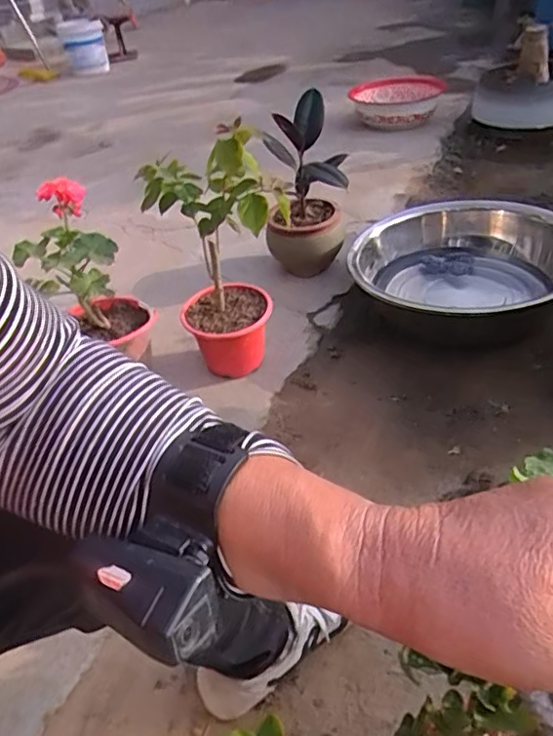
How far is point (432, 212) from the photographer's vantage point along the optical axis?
1.249m

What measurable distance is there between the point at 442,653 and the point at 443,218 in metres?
1.108

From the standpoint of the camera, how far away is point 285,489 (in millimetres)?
244

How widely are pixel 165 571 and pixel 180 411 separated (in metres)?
0.077

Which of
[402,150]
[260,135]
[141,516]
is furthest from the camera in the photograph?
[402,150]

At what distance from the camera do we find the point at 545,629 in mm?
190

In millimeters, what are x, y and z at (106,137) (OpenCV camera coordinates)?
(-634, -860, 2125)

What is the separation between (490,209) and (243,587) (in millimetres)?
1144

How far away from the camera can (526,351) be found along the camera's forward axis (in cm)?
103.9

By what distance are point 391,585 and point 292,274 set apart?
112.5 centimetres

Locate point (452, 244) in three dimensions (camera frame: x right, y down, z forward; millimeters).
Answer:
(375, -265, 1226)

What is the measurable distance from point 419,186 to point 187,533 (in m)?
1.557

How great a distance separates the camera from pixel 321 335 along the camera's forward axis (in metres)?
1.128

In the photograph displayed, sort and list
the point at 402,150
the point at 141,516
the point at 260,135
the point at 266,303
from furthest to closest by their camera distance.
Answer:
the point at 402,150, the point at 260,135, the point at 266,303, the point at 141,516

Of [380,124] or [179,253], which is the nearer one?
[179,253]

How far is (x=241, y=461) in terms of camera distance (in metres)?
0.253

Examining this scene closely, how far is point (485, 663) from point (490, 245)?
44.00 inches

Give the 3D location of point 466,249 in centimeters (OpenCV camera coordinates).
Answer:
(40.6, -25.5, 122.7)

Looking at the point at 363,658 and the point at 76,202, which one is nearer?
the point at 363,658

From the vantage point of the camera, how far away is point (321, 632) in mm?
640

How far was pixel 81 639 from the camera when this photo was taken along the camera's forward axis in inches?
27.11

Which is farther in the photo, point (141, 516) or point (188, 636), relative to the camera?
point (141, 516)

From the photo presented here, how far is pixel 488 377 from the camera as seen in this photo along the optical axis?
3.256ft
